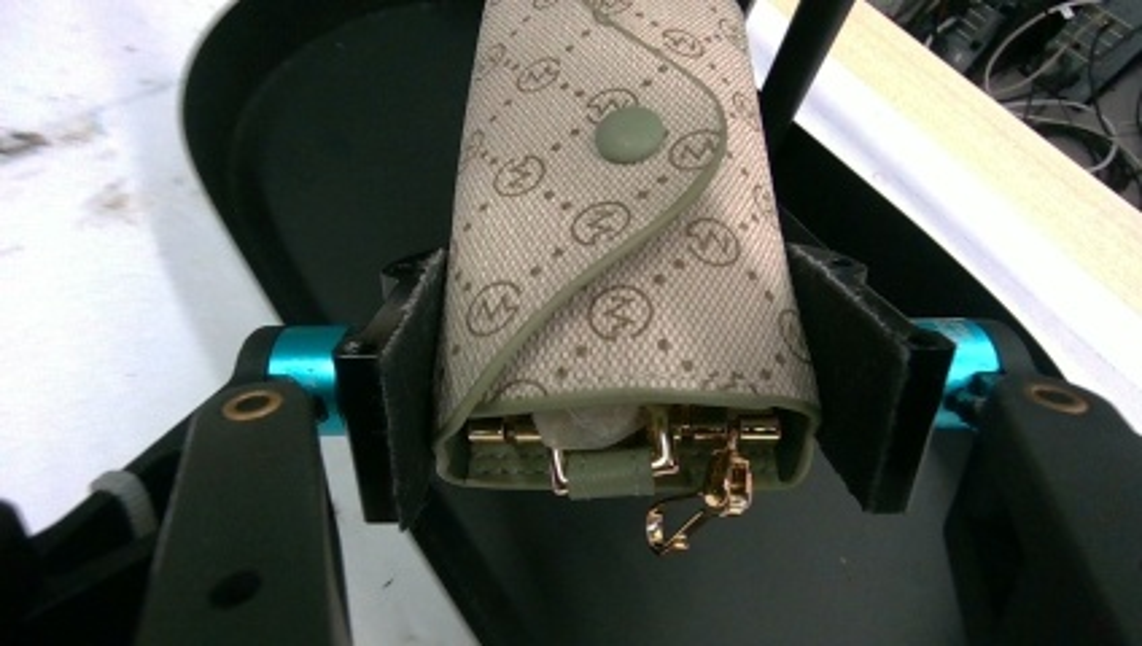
1. After a quarter turn clockwise of the image, which of the green snap button located at 631,130 or the beige patterned key pouch lies closer to the right edge?
The green snap button
2. Does a band rising from the image's bottom edge touch the green snap button located at 631,130 before it touches the beige patterned key pouch?
No
